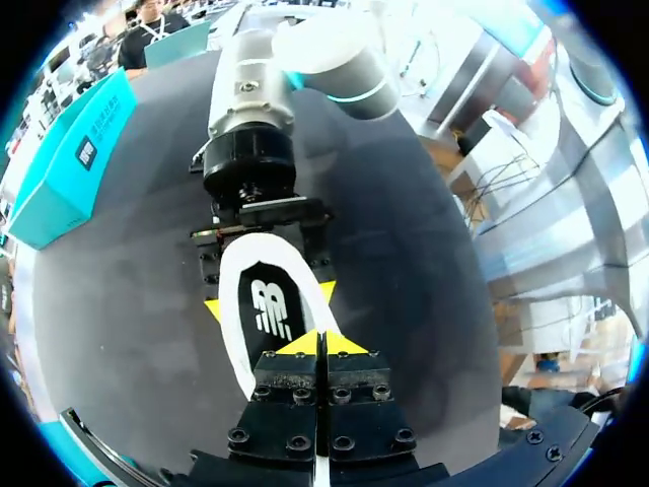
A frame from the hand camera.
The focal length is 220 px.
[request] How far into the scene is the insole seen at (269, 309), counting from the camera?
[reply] Roughly 185 mm
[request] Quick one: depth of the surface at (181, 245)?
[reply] Roughly 225 mm
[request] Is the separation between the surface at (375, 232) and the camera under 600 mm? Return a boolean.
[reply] True
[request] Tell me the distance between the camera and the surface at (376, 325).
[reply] Roughly 234 mm
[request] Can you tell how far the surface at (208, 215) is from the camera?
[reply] Roughly 244 mm
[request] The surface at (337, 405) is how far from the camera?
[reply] Roughly 61 mm
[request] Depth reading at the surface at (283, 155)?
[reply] Roughly 128 mm
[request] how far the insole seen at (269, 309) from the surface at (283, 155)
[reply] Roughly 131 mm
